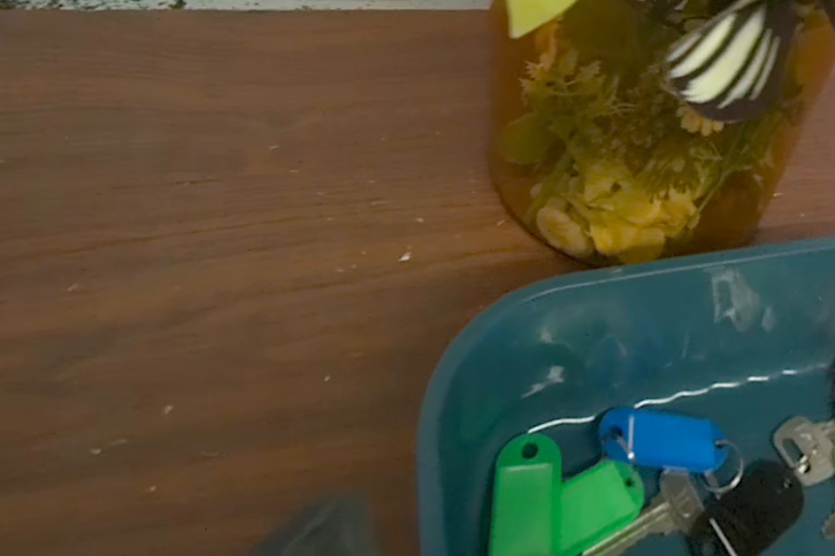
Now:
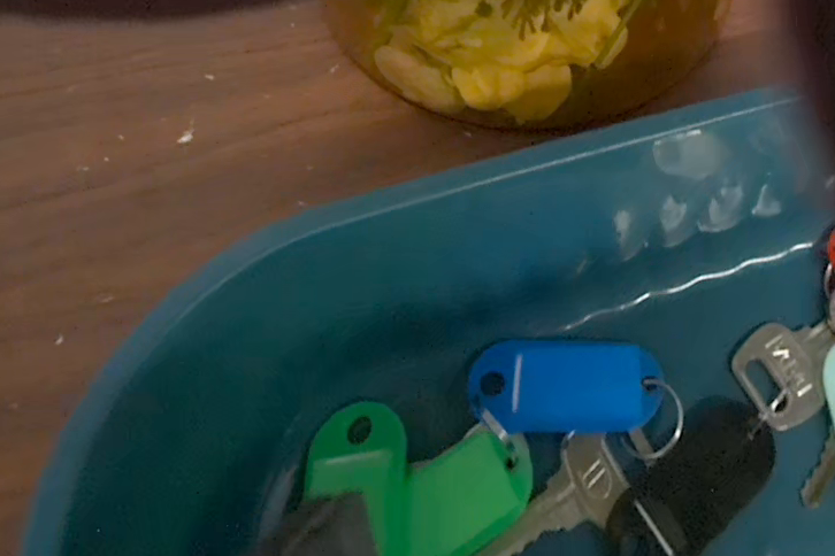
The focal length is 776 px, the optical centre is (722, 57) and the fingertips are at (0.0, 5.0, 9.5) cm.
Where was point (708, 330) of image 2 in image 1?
[755, 416]
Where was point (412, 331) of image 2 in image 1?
[565, 390]
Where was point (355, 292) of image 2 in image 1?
[551, 343]
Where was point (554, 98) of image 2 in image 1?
[652, 253]
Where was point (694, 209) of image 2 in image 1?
[751, 326]
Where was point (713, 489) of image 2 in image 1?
[762, 518]
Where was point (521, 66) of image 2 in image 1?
[640, 224]
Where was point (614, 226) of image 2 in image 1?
[699, 332]
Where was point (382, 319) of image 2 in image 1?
[551, 378]
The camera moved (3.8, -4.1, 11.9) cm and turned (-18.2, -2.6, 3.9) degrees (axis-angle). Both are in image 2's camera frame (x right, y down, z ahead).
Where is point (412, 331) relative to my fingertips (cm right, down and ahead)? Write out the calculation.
In image 1: (565, 390)
Lens distortion: small
With the camera's turn undone = (565, 390) rotated by (18.2, 2.6, -3.9) degrees = (625, 132)
Shift in x = 625 − 412 = 213 px
Pixels from centre = 625 − 722 = -97 px
Depth = (focal length × move right − pixels from centre × move ahead) ÷ shift = (776 × 3.8 − (-97) × 11.9) ÷ 213 = (2948.8 − (-1154.3)) ÷ 213 = 4103.1 ÷ 213 = 19.3 cm
Right of the camera ≈ -7.7 cm
Down from the camera ≈ 6.3 cm
From the fingertips = (right, down, depth) − fingertips = (-7.7, 6.3, 19.3) − (0.0, 5.0, 9.5) = (-7.7, 1.3, 9.8) cm
Would the fingertips close on that exact spot? no
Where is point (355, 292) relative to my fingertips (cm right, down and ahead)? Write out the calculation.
In image 1: (551, 343)
Lens distortion: small
With the camera's turn undone = (551, 343) rotated by (18.2, 2.6, -3.9) degrees = (608, 92)
Shift in x = 608 − 355 = 253 px
Pixels from centre = 608 − 722 = -114 px
Depth = (focal length × move right − pixels from centre × move ahead) ÷ shift = (776 × 3.8 − (-114) × 11.9) ÷ 253 = (2948.8 − (-1356.6)) ÷ 253 = 4305.4 ÷ 253 = 17.0 cm
Right of the camera ≈ -8.0 cm
Down from the camera ≈ 4.8 cm
From the fingertips = (right, down, depth) − fingertips = (-8.0, 4.8, 17.0) − (0.0, 5.0, 9.5) = (-8.0, -0.2, 7.5) cm
Would the fingertips close on that exact spot? no
